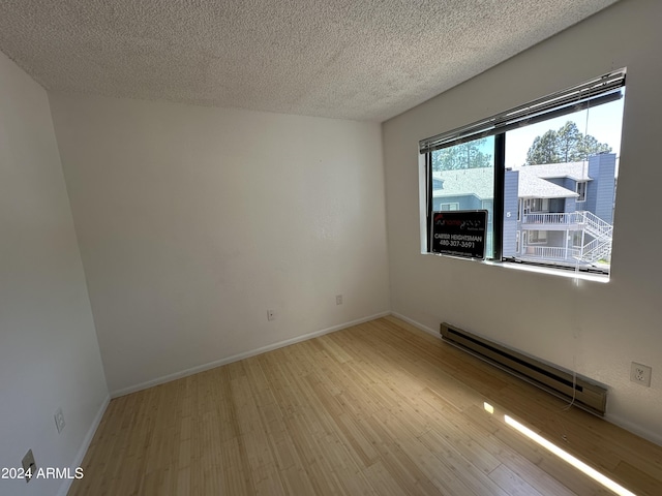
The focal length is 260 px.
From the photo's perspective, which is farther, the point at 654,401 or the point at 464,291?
the point at 464,291

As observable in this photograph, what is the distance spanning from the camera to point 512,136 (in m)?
2.04

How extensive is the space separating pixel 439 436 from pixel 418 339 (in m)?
1.24

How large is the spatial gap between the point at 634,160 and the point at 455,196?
1243 millimetres

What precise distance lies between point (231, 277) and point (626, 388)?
2952mm

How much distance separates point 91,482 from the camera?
57.6 inches

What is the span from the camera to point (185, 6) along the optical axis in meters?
1.22

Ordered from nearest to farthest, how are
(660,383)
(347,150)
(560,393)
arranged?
(660,383) < (560,393) < (347,150)

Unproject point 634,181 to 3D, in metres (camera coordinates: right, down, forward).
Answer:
(1.65, -0.36, 1.41)

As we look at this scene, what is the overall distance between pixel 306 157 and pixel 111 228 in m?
1.83

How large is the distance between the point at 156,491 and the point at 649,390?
2761mm

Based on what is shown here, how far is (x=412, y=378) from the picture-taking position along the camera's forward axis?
2.17 m

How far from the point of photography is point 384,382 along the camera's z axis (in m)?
2.14

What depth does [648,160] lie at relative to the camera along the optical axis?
1.36 meters

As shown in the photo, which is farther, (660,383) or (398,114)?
(398,114)

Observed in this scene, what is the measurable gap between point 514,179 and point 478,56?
94 centimetres

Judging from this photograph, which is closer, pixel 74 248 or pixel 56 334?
pixel 56 334

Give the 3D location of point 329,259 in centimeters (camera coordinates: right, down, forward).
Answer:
(-2, 14, 302)

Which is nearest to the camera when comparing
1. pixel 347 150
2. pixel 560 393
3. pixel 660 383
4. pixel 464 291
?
pixel 660 383

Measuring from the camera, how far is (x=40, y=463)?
127cm

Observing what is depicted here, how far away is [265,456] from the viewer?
1553 mm

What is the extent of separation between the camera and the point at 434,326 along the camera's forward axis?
2.84 metres

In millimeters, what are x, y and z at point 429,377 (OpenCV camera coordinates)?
(821, 1078, 2162)
